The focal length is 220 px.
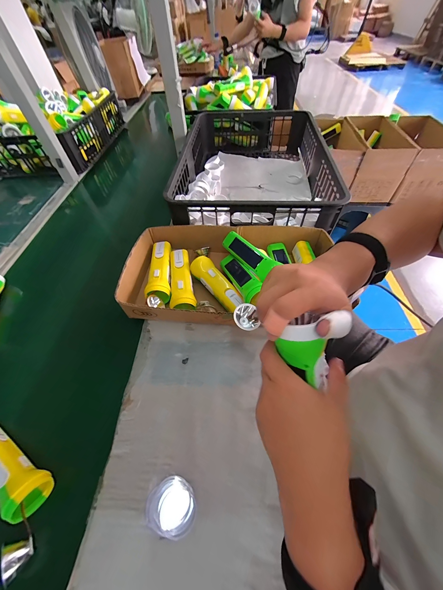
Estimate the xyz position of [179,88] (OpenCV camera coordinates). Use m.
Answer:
(-0.114, -0.558, 0.587)

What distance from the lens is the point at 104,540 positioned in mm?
266

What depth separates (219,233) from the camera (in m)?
0.504

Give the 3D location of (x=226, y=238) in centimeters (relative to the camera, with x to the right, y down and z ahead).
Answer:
(1.0, -12.5, 48.1)

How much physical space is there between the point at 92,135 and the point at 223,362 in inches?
41.09

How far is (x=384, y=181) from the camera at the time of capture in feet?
3.146

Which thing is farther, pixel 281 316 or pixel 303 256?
pixel 303 256

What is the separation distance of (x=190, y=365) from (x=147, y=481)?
0.164 m

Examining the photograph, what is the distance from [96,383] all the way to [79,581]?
0.413 m

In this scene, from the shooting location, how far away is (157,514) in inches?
10.58

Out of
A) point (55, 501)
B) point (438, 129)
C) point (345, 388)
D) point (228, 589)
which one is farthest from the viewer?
point (438, 129)

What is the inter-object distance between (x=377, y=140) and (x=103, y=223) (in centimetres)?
138.8

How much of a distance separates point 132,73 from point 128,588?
198.7cm

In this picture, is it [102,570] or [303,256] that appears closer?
[102,570]

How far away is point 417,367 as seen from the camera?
0.257m

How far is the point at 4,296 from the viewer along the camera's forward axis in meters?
0.510

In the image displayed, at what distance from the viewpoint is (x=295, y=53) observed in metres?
1.323

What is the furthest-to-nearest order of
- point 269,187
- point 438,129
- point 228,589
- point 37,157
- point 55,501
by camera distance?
1. point 438,129
2. point 37,157
3. point 269,187
4. point 55,501
5. point 228,589

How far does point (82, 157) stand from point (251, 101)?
26.53 inches

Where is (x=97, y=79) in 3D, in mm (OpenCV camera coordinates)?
(-609, -1059, 1066)

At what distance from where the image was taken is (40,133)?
2.220ft

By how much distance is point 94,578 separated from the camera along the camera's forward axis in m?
0.248

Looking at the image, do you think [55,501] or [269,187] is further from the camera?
[269,187]
